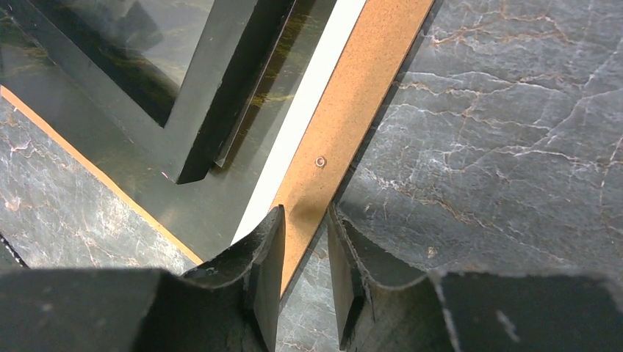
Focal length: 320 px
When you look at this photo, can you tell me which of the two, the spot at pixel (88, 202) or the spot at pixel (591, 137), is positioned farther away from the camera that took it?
the spot at pixel (88, 202)

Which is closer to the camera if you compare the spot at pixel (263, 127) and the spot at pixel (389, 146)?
the spot at pixel (389, 146)

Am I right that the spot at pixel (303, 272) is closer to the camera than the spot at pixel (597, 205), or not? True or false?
false

